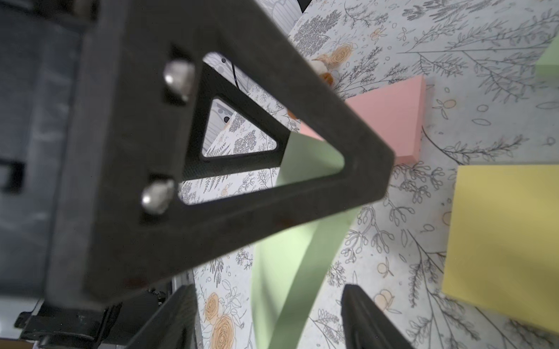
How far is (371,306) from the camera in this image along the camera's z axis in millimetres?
83

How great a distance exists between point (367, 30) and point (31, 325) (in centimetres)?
48.5

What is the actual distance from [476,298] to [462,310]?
0.01 meters

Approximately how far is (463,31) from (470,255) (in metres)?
0.19

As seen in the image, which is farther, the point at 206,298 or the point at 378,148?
the point at 206,298

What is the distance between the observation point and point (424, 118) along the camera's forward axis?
20.6 centimetres

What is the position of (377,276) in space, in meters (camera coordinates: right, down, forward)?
(0.070, 0.068, 0.180)

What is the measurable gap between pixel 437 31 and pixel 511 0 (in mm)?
51

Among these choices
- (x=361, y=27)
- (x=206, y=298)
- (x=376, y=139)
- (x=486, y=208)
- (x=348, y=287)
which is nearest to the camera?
(x=376, y=139)

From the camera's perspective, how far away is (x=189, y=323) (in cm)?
9.2

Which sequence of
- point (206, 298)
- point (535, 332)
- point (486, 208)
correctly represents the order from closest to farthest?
point (535, 332) < point (486, 208) < point (206, 298)

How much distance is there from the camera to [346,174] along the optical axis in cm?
7.1

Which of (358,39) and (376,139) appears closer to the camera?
(376,139)

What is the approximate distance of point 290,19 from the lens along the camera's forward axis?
56.0cm

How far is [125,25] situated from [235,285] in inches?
11.03

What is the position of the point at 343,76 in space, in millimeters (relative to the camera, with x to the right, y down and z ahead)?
(82, -120, 308)

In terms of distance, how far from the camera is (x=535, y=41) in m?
0.17

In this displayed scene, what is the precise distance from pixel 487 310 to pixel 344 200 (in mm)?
126

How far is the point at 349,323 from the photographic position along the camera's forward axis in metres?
0.09

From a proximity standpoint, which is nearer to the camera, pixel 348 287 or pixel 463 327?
pixel 348 287

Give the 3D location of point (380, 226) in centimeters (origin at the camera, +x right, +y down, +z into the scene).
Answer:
(7.9, 3.7, 19.4)

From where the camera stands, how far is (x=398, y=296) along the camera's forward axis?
0.545 ft

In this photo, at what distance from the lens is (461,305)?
0.14m
